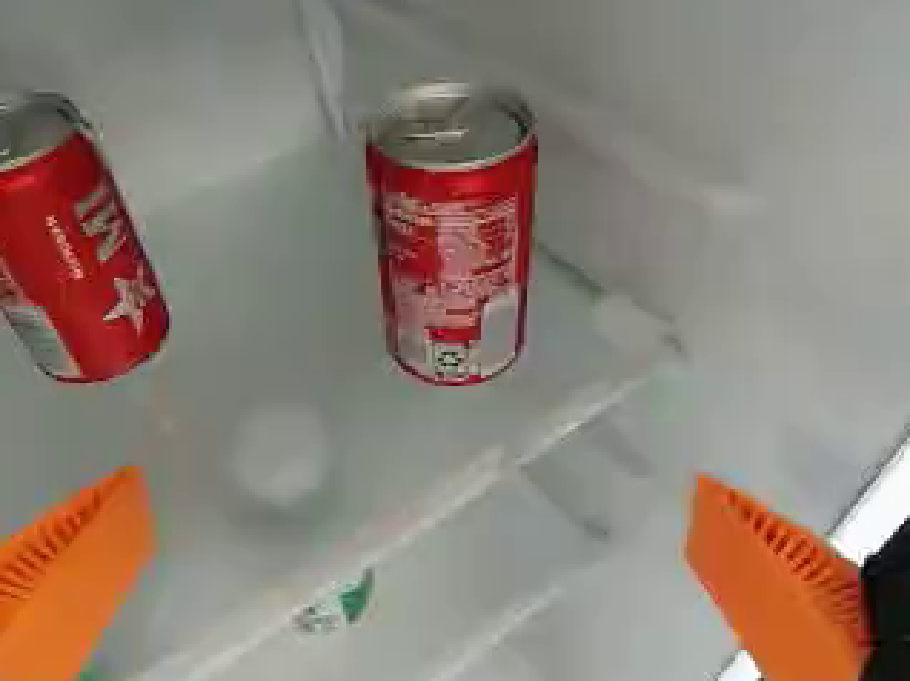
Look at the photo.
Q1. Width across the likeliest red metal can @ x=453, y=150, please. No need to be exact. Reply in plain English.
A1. About 52 millimeters.

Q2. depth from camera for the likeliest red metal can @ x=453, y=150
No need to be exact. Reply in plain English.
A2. It's 209 millimeters away.

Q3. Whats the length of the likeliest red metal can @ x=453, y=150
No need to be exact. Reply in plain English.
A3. I'd guess 110 millimeters.

